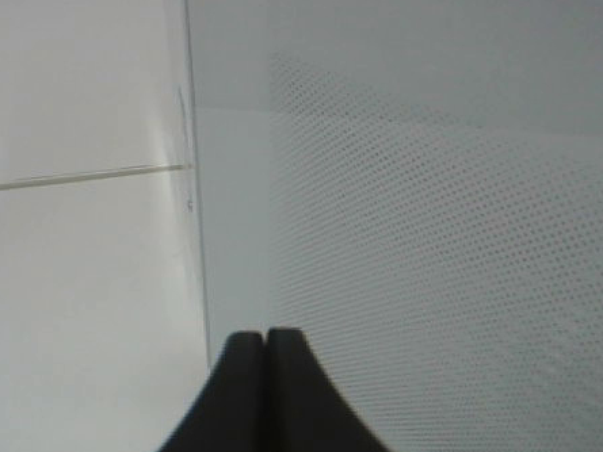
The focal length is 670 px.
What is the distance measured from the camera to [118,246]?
48.0 centimetres

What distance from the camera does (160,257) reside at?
0.47m

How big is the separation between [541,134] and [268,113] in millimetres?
98

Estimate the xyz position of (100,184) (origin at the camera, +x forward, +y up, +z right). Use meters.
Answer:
(0.545, 0.034, -0.166)

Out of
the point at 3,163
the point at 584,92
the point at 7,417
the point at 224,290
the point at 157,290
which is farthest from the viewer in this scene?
the point at 3,163

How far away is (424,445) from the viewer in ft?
0.85

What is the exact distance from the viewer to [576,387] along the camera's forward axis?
19.8 centimetres

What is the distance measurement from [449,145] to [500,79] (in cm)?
2.6

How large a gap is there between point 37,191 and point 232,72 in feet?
1.17

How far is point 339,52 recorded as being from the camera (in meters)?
0.20

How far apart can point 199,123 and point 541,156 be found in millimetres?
139

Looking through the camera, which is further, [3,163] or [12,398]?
[3,163]

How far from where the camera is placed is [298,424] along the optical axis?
0.09m

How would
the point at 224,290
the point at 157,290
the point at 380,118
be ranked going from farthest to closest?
the point at 157,290
the point at 224,290
the point at 380,118

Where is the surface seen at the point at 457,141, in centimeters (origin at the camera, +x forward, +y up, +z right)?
(18.6, 2.3, 4.3)

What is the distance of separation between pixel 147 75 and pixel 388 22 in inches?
22.62

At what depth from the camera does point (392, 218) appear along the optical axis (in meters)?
0.22

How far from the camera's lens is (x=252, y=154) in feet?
0.83

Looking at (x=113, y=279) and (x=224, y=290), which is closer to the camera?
(x=224, y=290)

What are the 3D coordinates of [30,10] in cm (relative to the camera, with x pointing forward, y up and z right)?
(86.4, 28.4, -35.6)

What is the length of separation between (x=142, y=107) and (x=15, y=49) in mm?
224

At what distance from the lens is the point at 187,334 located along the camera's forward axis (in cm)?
41.1

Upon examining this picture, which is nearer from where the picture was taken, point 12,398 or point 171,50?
point 12,398
